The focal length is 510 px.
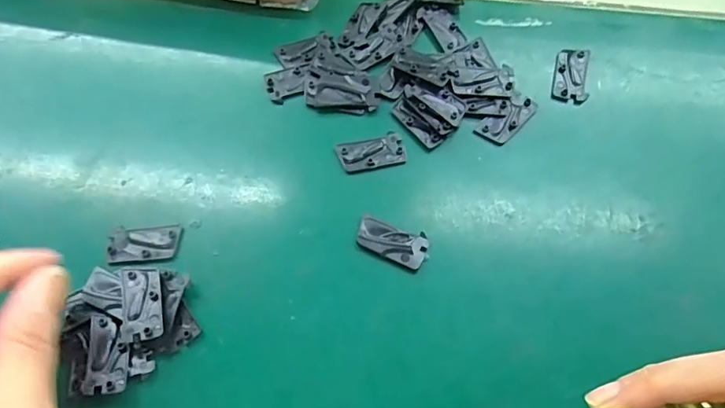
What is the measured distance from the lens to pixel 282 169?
10.21 inches

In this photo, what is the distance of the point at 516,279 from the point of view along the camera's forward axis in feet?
0.79

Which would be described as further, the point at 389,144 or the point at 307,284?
the point at 389,144

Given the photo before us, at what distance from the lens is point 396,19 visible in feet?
0.95

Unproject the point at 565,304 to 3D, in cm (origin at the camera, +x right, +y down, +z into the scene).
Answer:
(9.4, 4.7, 23.6)

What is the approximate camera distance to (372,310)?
23.1cm

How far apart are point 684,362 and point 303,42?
234 millimetres

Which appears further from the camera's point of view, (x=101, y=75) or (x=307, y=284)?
(x=101, y=75)

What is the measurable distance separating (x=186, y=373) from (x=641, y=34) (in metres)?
0.30

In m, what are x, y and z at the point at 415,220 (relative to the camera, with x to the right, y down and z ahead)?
(0.025, 0.008, 0.246)

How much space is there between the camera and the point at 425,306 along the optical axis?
0.764 ft

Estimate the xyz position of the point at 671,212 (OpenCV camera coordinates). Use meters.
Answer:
(0.149, 0.004, 0.248)

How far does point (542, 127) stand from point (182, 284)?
19.4 cm

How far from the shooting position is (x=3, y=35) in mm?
291

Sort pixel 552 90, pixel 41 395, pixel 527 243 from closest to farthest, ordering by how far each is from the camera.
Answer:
pixel 41 395, pixel 527 243, pixel 552 90

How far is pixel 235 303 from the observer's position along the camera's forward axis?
232mm

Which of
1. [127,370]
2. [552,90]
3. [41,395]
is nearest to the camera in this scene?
[41,395]

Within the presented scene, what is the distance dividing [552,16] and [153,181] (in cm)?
23.9

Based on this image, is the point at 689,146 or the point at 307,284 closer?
the point at 307,284

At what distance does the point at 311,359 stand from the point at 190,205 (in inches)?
3.76

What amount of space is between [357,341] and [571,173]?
5.34 inches

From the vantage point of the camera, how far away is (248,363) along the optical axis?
221mm

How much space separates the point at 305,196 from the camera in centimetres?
25.2
